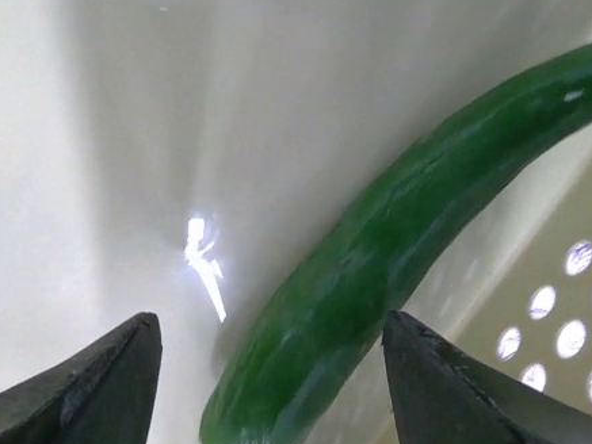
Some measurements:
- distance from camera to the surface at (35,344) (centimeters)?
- Roughly 18.3 cm.
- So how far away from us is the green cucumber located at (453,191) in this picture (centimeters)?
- About 14.2 cm.
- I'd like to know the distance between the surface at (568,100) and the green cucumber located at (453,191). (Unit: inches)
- Roughly 1.3 in.
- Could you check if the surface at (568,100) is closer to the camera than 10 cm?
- No
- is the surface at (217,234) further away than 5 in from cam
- Yes
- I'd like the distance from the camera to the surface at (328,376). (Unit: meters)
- The surface at (328,376) sits about 0.155 m away.
